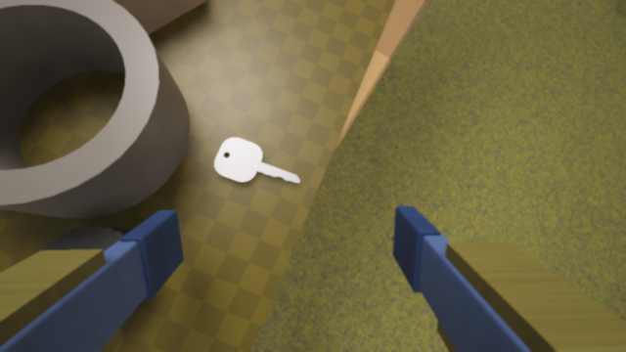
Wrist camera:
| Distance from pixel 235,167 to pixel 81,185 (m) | 0.07 |
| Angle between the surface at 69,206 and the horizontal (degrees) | 90 |
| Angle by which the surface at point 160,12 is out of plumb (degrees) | 0 |
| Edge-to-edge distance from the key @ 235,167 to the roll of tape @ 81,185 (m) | 0.02 |
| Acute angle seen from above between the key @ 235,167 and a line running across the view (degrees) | 19 |
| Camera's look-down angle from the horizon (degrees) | 74 |
